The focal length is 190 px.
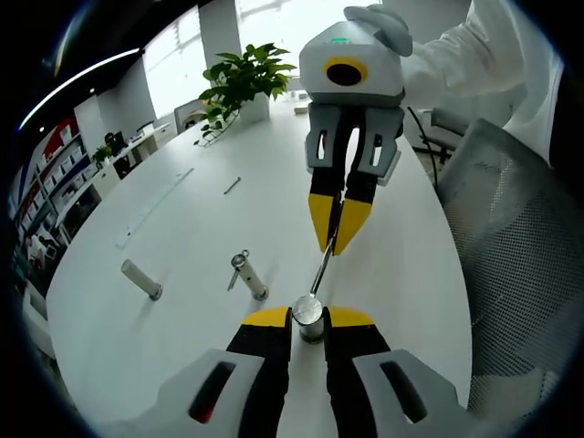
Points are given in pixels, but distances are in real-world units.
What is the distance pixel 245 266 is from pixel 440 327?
7.69 inches

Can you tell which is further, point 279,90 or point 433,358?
point 279,90

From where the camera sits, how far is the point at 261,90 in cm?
59.2

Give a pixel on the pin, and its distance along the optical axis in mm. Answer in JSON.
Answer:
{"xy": [309, 315], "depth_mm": 115}

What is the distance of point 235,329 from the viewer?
6.40 inches

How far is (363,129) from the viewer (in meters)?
0.14

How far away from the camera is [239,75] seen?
54.3cm

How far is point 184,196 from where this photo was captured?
35.4 cm

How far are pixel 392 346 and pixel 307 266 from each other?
125 mm

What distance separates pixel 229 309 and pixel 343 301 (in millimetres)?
119

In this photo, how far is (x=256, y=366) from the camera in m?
0.05

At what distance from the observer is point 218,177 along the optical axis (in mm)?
391

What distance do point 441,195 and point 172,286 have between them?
0.44m

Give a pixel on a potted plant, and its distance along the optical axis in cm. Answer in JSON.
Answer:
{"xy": [242, 77], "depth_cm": 54.9}

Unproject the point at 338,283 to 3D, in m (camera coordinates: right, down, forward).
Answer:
(0.036, 0.063, 0.191)

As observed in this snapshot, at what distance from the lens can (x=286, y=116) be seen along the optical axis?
2.393 ft

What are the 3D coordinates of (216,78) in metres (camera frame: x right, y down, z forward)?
(-0.367, -0.603, 0.574)

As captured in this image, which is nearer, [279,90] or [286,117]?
[286,117]

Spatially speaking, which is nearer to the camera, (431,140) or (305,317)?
(305,317)
